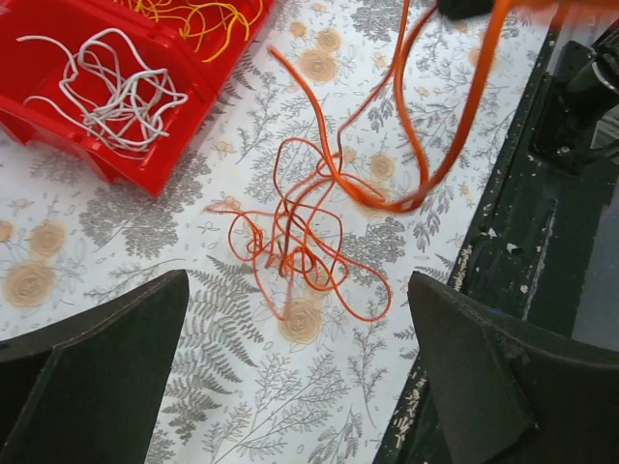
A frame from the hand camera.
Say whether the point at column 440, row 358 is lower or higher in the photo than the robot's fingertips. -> lower
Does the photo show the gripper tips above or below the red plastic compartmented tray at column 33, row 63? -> below
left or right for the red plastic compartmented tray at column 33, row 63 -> left
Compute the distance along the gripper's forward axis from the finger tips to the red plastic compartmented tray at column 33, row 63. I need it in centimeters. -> 26.4
